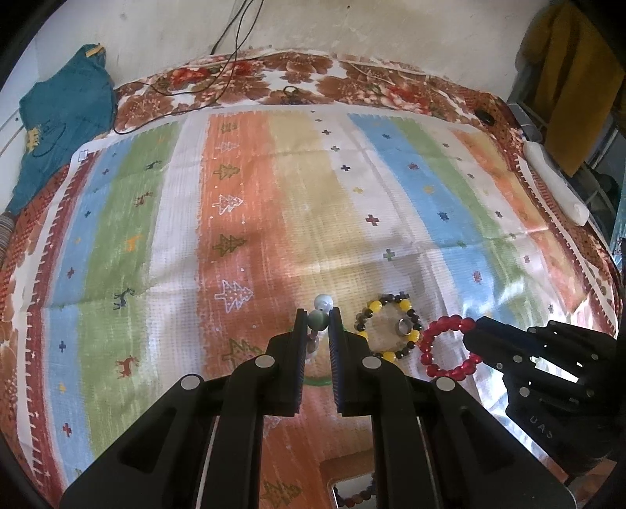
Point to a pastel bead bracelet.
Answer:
(323, 302)

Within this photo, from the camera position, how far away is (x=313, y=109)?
492 mm

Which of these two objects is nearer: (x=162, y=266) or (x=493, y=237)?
(x=162, y=266)

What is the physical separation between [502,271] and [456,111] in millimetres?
653

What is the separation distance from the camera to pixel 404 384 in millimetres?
64

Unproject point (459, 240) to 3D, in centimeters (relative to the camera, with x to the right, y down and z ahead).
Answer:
(22.7, -2.8, 33.7)

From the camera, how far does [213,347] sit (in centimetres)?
21.6

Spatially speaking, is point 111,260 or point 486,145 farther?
point 486,145

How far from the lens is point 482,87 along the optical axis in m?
0.700

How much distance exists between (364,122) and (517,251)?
1.445 feet

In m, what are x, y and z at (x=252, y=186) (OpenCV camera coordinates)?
(-0.095, -0.105, 0.333)

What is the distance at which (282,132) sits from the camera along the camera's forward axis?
0.415m

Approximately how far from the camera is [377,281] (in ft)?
0.918

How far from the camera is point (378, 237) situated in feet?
1.026

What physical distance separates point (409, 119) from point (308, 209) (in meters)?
0.470

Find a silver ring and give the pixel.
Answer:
(403, 326)

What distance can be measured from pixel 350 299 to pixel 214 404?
0.216 meters

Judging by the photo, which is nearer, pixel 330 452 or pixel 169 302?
pixel 330 452

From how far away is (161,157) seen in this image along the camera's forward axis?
0.342m

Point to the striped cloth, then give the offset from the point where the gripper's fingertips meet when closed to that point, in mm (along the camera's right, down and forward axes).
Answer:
(313, 204), offset (-5, -110, 199)

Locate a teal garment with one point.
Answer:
[67,118]
